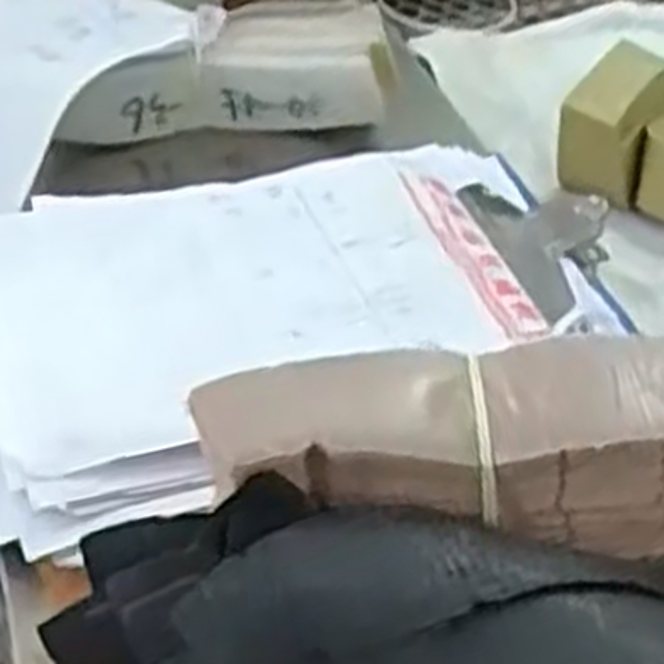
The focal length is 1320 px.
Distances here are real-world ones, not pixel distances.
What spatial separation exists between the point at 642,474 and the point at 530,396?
3.6 cm

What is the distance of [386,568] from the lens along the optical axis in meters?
0.333

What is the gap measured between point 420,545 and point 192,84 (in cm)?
29.4

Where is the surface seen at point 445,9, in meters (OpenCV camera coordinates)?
(0.062, -0.177, 0.728)

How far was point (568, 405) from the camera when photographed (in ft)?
1.153

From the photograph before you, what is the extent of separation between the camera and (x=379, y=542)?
1.106 feet

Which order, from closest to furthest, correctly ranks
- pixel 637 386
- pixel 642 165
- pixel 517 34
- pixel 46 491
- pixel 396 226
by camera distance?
pixel 637 386
pixel 46 491
pixel 396 226
pixel 642 165
pixel 517 34

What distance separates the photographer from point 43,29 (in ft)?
1.869

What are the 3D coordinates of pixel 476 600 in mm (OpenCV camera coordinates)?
(35, 66, 330)

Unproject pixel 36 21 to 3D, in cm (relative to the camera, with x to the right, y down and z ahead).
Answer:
(-12.9, -13.5, 56.8)

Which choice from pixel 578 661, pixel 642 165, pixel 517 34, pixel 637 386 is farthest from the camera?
pixel 517 34

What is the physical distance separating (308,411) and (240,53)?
26.7cm

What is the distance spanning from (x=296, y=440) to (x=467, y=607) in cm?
5.9

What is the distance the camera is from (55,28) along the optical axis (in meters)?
0.569

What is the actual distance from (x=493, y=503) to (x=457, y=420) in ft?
0.082

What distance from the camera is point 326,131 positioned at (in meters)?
0.581

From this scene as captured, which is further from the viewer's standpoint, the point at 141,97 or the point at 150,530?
the point at 141,97

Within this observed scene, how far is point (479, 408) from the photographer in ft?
1.165

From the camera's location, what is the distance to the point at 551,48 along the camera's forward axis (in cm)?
66.4

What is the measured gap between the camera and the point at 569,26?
2.240 ft

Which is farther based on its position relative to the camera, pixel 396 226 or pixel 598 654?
pixel 396 226

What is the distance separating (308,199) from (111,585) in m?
0.209
